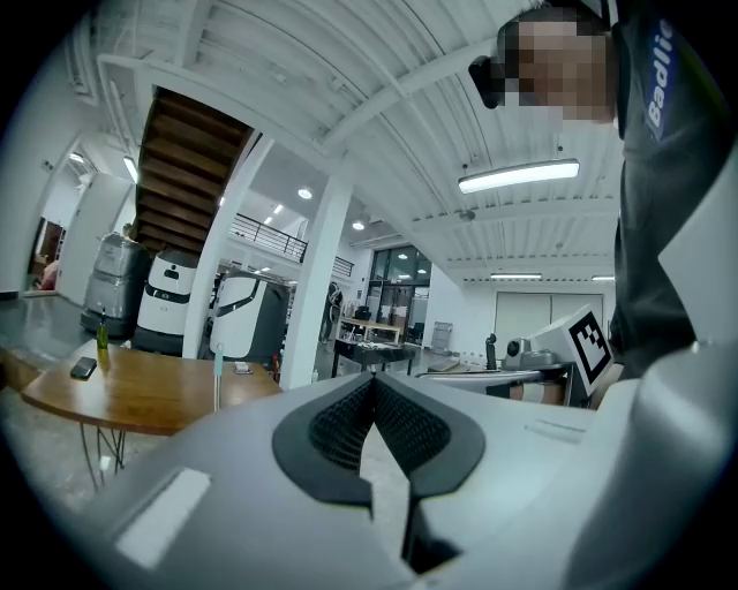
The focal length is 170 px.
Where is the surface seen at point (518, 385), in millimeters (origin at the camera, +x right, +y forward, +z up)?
(113, 100, -74)

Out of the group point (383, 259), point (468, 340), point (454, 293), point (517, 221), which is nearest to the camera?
point (517, 221)

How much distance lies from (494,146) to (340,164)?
157.5cm

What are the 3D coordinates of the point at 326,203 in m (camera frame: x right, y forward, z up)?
(-0.445, 1.592, 0.862)

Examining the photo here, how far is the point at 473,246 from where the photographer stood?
125.69 inches

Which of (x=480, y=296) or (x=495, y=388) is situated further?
(x=480, y=296)

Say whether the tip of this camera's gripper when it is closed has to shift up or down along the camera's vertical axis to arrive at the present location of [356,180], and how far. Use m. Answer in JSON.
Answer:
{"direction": "up", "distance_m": 1.305}

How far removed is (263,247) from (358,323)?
5.29m

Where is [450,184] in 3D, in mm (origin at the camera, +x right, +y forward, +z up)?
(964, 1836, 1292)

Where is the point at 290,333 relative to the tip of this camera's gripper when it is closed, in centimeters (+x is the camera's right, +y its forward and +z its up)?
(-74.4, 134.6, -34.2)

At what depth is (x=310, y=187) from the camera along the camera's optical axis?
5.43 meters

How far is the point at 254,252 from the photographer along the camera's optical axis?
575.4 cm

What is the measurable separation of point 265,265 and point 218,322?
636.5 cm

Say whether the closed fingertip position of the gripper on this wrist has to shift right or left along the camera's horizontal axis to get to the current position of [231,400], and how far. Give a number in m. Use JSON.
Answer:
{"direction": "left", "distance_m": 0.556}

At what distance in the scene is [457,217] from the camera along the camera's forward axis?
230.5cm

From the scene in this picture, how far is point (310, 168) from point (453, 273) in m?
5.39

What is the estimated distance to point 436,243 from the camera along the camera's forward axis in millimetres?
3439

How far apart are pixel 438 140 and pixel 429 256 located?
2.44 metres

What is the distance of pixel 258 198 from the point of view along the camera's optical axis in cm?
579.0

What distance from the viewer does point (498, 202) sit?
6.061 ft

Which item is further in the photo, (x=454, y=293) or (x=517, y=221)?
(x=454, y=293)

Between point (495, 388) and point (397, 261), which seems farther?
point (397, 261)

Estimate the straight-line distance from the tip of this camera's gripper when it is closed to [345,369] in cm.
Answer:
196.8

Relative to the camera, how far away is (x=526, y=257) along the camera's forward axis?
2965 mm

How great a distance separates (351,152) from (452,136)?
1.08m

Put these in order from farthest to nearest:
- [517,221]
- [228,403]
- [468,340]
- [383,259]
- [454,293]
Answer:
1. [383,259]
2. [454,293]
3. [468,340]
4. [517,221]
5. [228,403]

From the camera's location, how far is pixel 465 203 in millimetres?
2035
